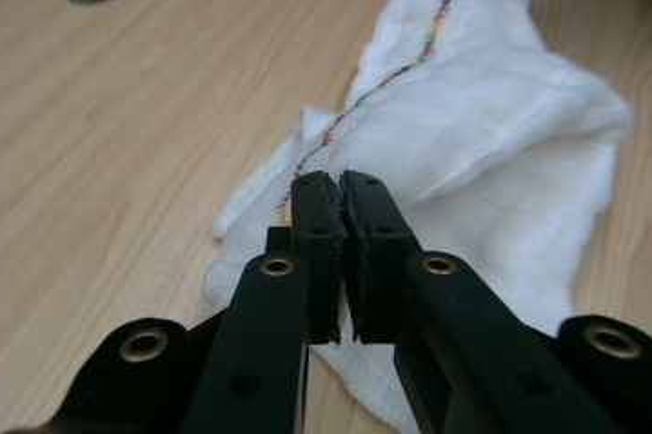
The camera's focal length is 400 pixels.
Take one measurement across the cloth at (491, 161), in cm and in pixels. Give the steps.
True size ≈ 15.1 cm
Edge pixels: (282, 143), (613, 172)
Size in pixels = √((613 − 282)² + (172 − 143)²) = 332 px
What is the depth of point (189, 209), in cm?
19.6
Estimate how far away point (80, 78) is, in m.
0.258
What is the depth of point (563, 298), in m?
0.148
